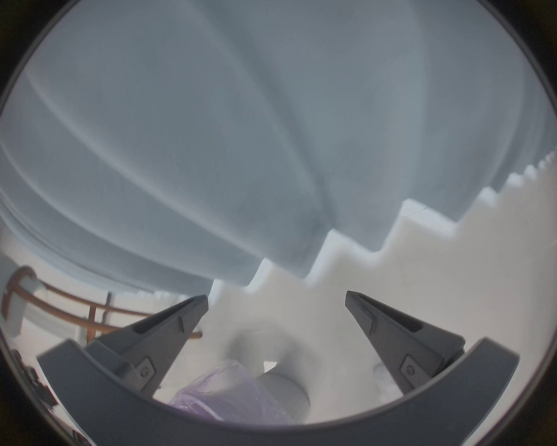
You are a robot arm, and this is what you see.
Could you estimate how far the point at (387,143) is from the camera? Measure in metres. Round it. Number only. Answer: 0.09
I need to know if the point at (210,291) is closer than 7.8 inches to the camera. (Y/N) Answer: N
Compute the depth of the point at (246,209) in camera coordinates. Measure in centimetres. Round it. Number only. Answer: 15
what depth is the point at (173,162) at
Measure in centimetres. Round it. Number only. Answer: 9
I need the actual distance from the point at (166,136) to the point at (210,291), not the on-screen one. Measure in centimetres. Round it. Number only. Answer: 53
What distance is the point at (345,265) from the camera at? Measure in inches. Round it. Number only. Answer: 13
